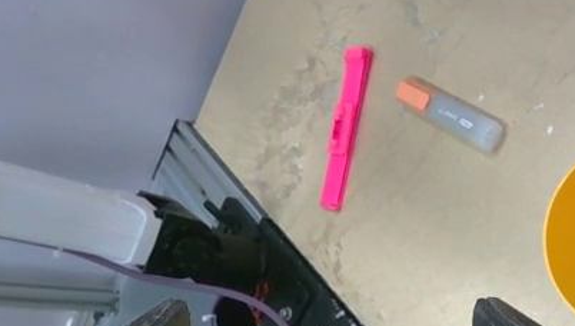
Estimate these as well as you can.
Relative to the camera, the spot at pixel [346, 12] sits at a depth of 0.660 m.
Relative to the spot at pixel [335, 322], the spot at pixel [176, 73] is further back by 0.283 m.
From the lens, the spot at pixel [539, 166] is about 0.450 m away.
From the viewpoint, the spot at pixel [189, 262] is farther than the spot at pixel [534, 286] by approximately 0.165 m.
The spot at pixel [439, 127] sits 0.532 m from the camera.
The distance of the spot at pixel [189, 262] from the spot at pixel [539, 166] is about 0.329 m.
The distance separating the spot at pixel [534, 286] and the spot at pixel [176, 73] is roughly 0.577 m.
